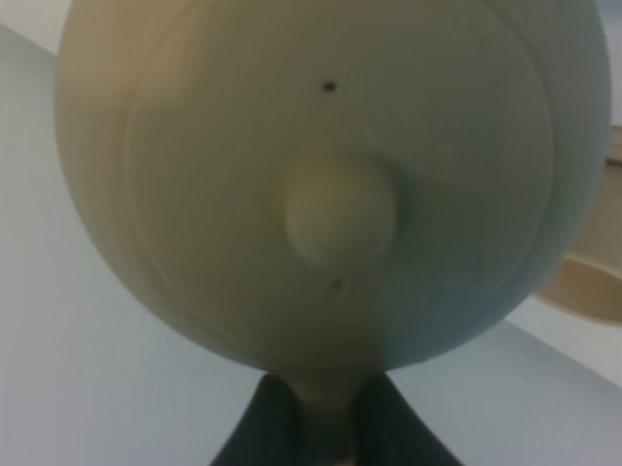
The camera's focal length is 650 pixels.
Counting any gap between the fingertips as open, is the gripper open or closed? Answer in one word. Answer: Open
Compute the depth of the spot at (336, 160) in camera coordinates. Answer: 8.5 cm
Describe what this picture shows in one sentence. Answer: A close-up from above of a pale, rounded object with a round knob in the middle of its top, with dark gripper fingers at the bottom edge and a tan object at the right.
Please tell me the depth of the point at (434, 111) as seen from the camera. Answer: 8.4 cm
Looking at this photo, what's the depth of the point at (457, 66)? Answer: 8.2 cm
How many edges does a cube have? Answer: Twelve edges
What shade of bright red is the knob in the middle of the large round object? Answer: It isn't red; it's a pale greyish beige.
